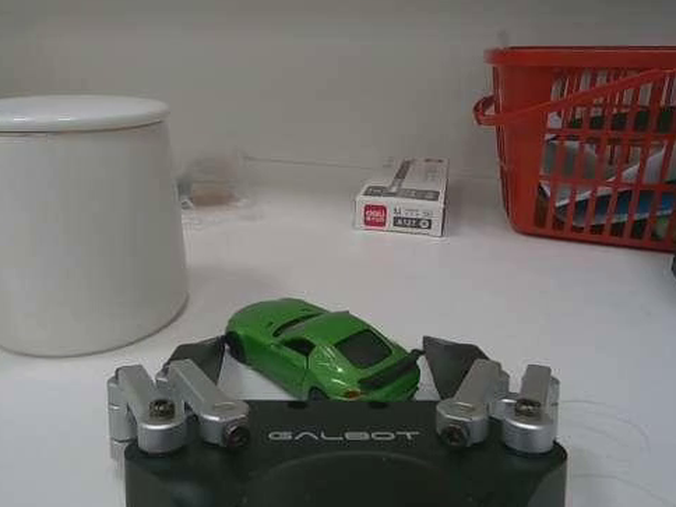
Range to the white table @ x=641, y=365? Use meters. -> 0.226 m
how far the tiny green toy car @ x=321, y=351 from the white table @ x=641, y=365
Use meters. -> 0.132 m
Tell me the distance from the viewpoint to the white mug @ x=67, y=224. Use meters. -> 0.196 m
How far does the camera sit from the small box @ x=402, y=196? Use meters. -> 0.369 m
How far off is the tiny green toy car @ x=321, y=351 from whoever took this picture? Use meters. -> 0.186 m
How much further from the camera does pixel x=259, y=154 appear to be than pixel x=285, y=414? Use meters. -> 0.444 m
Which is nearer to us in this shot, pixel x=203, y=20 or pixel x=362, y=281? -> pixel x=362, y=281
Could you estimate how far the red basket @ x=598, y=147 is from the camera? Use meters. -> 0.325 m
